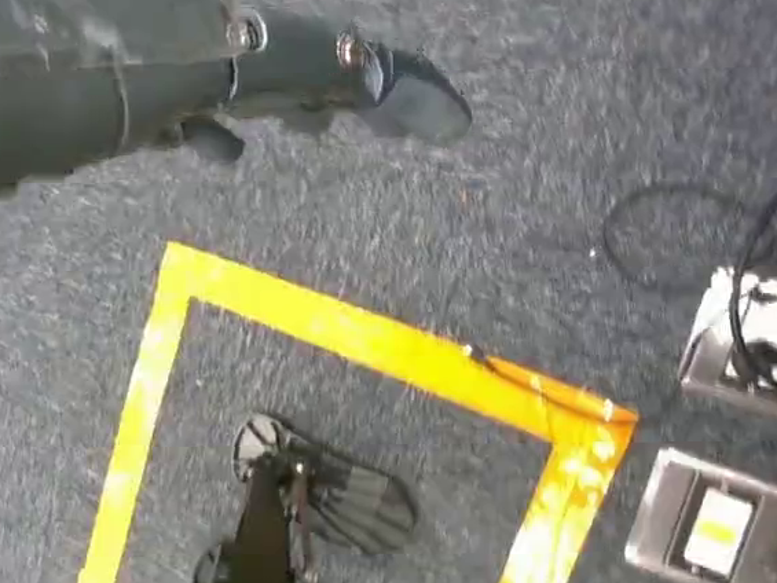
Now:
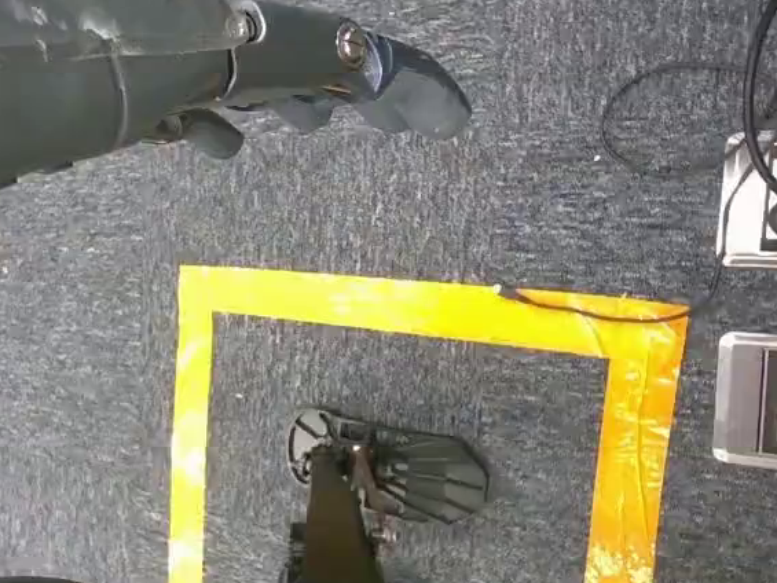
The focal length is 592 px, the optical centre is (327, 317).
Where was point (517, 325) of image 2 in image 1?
[478, 388]
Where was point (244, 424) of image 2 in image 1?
[197, 410]
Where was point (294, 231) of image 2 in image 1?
[288, 239]
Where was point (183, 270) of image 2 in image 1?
[170, 246]
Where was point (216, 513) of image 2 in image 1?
[151, 487]
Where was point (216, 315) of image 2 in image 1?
[193, 300]
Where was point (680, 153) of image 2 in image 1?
[670, 271]
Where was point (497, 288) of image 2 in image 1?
[468, 349]
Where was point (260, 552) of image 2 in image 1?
[186, 533]
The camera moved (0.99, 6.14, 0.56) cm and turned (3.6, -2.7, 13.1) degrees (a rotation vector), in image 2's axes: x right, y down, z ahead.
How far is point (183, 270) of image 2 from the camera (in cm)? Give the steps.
Same point in image 1: (170, 246)
Lens distortion: small
Corrected for the turn = (170, 246) rotated by (-3.6, 2.7, -13.1) degrees = (192, 317)
Disparity in y = 317 - 270 = 47 px
Pixels from centre = 317 - 317 = 0 px
Depth = (focal length * move down - pixels from centre * move ahead) / disparity = (592 * 6.14 - 0 * 0.56) / 47 = (3634.88 - 0) / 47 = 3634.88 / 47 = 77.3 cm
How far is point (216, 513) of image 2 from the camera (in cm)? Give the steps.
Same point in image 1: (151, 487)
Lens distortion: small
Corrected for the turn = (151, 487) rotated by (-3.6, 2.7, -13.1) degrees = (225, 559)
Disparity in y = 559 - 513 = 46 px
Pixels from centre = 559 - 317 = 242 px
Depth = (focal length * move down - pixels from centre * move ahead) / disparity = (592 * 6.14 - 242 * 0.56) / 46 = (3634.88 - 135.52) / 46 = 3499.36 / 46 = 76.1 cm
